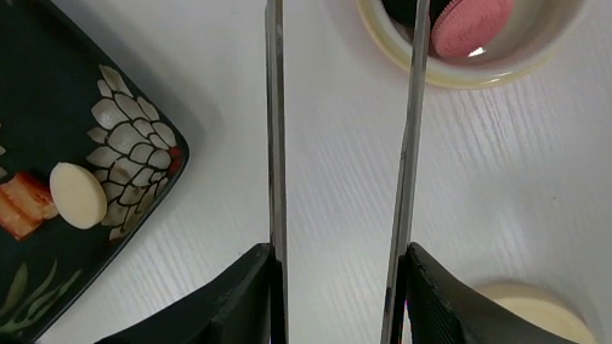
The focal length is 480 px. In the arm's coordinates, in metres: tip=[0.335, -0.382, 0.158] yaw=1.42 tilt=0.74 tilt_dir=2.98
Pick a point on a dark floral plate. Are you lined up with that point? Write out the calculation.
Dark floral plate: at (32, 96)
Going straight down, the gripper lands at: (339, 195)
Error right in the image ≈ -0.176 m
Error up in the image ≈ 0.060 m
Image right, in the arm's axes = (cos(yaw), sin(yaw)) = (cos(1.42), sin(1.42)) = (0.150, 0.989)
Image up, in the arm's axes = (-sin(yaw), cos(yaw)) = (-0.989, 0.150)
Move = error right × image right + error up × image up = -0.176 × (0.150, 0.989) + 0.060 × (-0.989, 0.150) = (-0.086, -0.165) m
Target = tip + move = (0.335, -0.382) + (-0.086, -0.165) = (0.249, -0.547) m
Length of the move = √((-0.086)² + (-0.165)²) = 0.186 m
Lined up (within 0.02 m)? 0.186 ≥ 0.02, so no
